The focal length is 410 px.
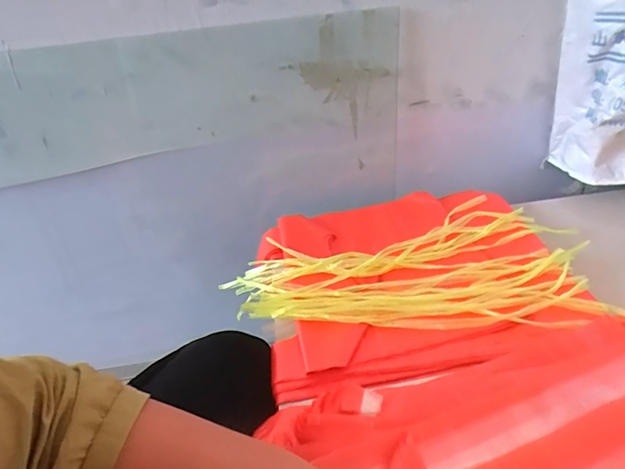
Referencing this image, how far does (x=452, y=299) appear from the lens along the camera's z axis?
1.964ft

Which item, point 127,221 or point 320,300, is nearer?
point 320,300

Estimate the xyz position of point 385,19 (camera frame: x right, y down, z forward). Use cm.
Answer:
(12.1, -35.8, 67.6)

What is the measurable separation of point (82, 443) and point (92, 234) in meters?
0.755

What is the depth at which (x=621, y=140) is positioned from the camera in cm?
74.8

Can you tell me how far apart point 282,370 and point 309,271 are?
0.171 metres

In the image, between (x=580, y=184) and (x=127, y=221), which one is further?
(x=127, y=221)

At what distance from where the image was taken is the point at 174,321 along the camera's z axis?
1.195 metres

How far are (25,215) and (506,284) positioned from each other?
930 mm

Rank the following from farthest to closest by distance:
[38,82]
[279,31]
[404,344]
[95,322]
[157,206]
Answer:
[95,322]
[157,206]
[38,82]
[279,31]
[404,344]

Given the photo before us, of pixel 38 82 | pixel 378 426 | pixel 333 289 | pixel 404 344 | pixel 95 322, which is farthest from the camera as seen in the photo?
pixel 95 322

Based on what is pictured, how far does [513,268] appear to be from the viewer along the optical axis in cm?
62.9

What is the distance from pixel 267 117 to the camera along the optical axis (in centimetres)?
78.9

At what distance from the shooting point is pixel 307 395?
1.728ft

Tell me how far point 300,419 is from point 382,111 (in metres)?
0.573

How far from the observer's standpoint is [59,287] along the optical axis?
101.8cm

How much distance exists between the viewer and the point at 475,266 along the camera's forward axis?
2.126ft

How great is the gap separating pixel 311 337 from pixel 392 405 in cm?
14.8

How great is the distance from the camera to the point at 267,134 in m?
0.820

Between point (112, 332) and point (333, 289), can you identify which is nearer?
point (333, 289)

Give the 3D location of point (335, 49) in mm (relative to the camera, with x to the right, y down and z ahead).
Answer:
(40, -320, 704)

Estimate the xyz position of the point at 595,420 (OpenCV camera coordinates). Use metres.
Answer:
(0.283, 0.186, 0.406)

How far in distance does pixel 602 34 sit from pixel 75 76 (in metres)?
0.924
